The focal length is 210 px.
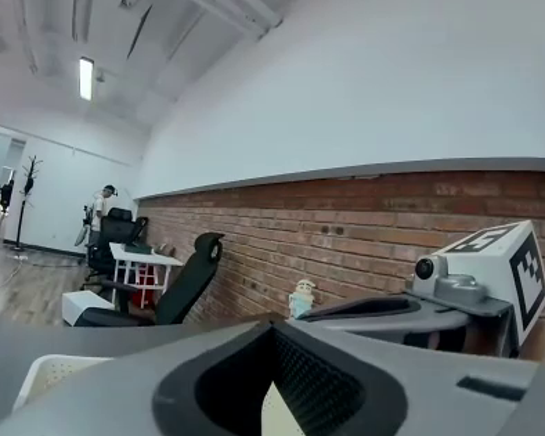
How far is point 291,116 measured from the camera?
3.373ft

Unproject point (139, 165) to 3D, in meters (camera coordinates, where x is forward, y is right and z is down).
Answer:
(4.124, -2.970, -1.183)

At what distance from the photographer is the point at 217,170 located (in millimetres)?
1440

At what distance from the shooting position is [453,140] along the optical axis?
1.662ft

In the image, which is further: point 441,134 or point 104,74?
point 104,74

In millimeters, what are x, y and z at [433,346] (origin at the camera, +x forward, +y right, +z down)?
(99, 100, 79)

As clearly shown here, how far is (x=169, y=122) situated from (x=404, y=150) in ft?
11.28

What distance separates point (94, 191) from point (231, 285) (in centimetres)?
417.1

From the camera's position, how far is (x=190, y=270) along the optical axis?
3.980 feet

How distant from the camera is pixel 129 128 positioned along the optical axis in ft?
12.74

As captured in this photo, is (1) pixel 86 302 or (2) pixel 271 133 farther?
(1) pixel 86 302

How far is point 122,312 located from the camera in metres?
1.13

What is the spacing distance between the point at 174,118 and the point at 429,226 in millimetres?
3338

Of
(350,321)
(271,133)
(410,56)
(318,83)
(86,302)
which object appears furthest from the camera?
(86,302)

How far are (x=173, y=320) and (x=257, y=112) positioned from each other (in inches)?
50.90

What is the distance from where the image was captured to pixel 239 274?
1255 millimetres

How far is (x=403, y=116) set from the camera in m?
0.63

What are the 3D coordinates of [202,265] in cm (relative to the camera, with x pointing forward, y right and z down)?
(114.6, -39.9, 27.0)

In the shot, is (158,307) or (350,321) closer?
(350,321)

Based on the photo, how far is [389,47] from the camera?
2.277 ft

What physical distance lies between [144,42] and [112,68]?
2.882 feet

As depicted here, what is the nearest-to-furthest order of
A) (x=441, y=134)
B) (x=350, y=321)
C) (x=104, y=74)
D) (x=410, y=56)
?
(x=350, y=321), (x=441, y=134), (x=410, y=56), (x=104, y=74)

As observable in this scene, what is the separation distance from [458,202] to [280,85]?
1.12 meters
